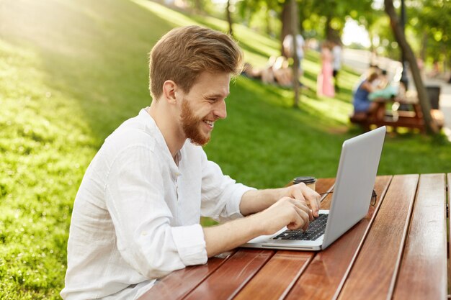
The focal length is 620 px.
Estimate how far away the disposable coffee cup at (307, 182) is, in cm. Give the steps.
Edge pixels: (293, 178), (315, 185)
Real size ≈ 11.5 cm
Apparent size = √((315 − 293)² + (185 − 178)²) = 23 px
Distance from the camera = focal length × real size ÷ apparent size = 620 × 11.5 ÷ 23 = 310.0 cm
